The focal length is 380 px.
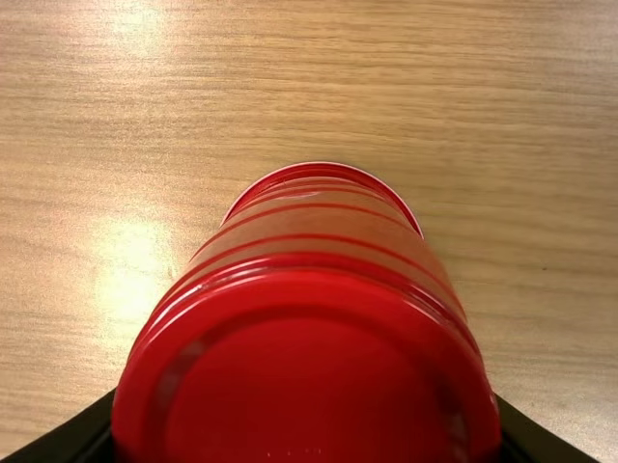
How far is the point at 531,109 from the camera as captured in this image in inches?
6.21

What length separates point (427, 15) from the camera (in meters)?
0.154

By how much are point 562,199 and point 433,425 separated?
148 mm

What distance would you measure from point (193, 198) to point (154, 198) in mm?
18

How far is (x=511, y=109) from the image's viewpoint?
0.519 feet

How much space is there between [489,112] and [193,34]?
0.428 ft

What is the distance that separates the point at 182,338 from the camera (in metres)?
0.056

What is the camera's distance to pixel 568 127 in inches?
6.23

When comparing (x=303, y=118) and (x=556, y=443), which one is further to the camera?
(x=303, y=118)

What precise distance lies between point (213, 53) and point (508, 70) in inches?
4.91

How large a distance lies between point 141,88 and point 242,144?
5.1 cm

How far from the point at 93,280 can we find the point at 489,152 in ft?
0.621

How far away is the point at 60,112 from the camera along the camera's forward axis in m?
0.166

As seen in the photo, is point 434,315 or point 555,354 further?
point 555,354

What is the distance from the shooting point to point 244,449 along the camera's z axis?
0.060m

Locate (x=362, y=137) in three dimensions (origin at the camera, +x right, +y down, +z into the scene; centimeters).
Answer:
(2.6, -4.1, 16.2)

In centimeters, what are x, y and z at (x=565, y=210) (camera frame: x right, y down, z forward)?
(11.6, -1.0, 16.3)

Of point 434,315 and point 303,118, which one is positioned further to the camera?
point 303,118

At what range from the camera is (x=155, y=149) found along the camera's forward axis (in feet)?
0.546

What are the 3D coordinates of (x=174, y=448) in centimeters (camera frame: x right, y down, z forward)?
(-2.1, 3.6, 6.1)

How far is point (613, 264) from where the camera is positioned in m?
0.166
